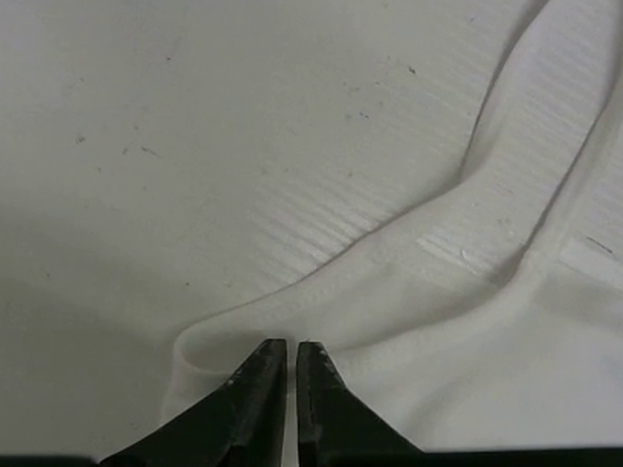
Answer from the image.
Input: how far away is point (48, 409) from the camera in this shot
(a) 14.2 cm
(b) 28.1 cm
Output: (a)
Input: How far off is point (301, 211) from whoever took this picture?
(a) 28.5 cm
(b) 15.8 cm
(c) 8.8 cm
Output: (b)
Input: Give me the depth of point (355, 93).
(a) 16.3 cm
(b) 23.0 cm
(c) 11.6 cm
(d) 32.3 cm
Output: (a)
